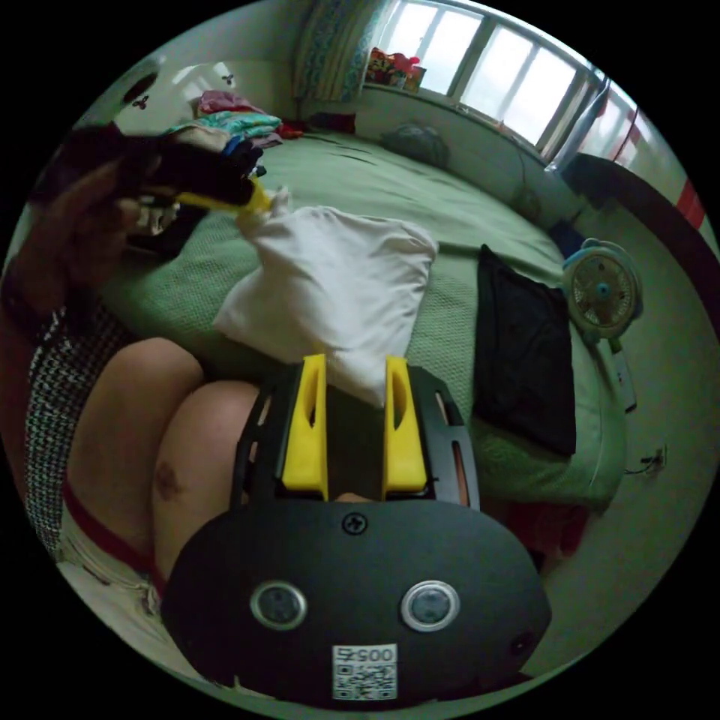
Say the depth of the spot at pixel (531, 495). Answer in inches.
11.5 inches
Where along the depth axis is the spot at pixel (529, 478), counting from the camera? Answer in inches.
11.1 inches
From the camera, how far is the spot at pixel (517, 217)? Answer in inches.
36.0 inches
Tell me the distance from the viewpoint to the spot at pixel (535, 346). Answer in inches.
13.6 inches
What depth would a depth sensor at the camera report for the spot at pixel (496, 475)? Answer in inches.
10.9 inches
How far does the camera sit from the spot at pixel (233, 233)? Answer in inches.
12.9 inches
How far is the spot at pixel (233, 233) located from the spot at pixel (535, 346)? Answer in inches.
25.8 inches
